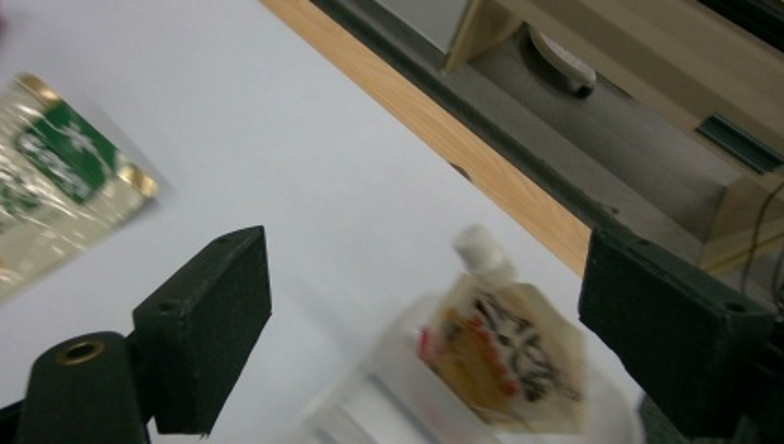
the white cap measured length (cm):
3
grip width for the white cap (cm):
2
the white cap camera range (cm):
17
